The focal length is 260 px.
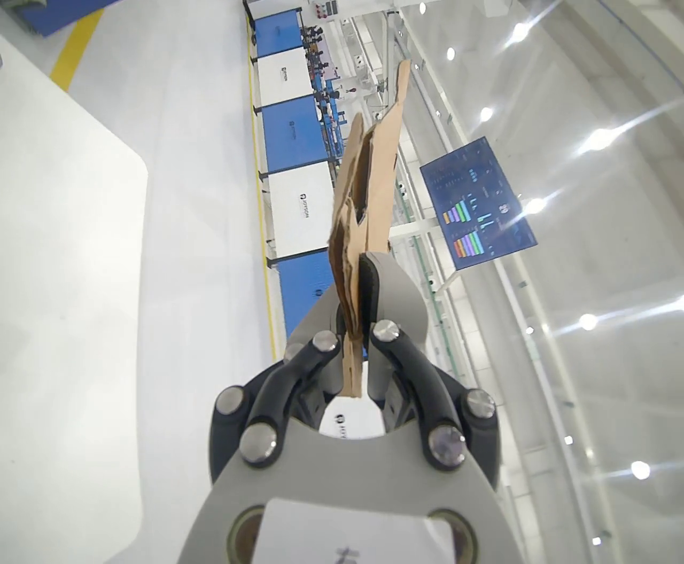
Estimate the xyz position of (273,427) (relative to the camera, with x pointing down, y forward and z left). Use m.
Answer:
(0.038, 0.061, 0.018)

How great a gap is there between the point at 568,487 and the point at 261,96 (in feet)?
25.725

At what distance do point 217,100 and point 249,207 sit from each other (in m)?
1.343

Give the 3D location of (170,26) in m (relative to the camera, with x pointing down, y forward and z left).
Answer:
(-2.407, 2.290, 1.743)

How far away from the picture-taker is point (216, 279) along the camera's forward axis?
228.9 cm

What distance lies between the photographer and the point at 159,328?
5.037 feet

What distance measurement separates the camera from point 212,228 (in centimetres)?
240.5

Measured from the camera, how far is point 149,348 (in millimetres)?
1427

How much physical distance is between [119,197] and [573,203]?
188.47 inches

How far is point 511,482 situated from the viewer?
433.1 centimetres

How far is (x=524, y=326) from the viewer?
4145 millimetres

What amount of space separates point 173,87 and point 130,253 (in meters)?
2.456

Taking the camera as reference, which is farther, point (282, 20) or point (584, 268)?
point (282, 20)

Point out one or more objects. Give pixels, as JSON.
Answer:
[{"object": "carton", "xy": [368, 176]}]

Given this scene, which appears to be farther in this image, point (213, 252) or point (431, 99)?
point (431, 99)

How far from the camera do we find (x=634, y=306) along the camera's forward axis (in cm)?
308.0

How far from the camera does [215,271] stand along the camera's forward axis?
7.540 ft

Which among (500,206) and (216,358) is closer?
(216,358)
